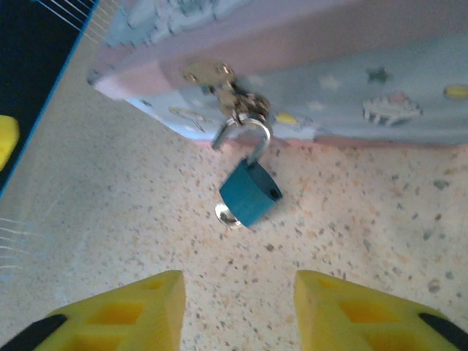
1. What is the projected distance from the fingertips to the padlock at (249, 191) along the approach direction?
That'd be 1.7 in.
